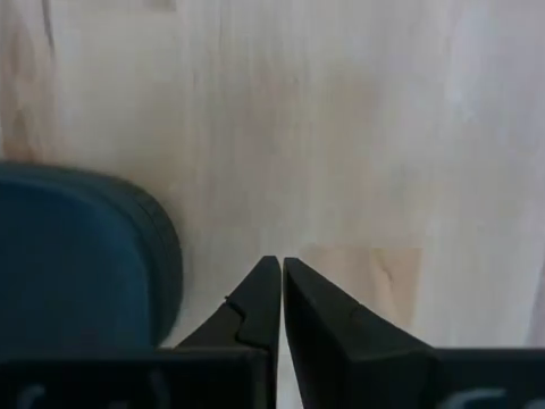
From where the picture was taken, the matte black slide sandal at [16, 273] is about 13.3 cm away.
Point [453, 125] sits 12.6 cm from the camera.
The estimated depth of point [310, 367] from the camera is 7.5 cm.
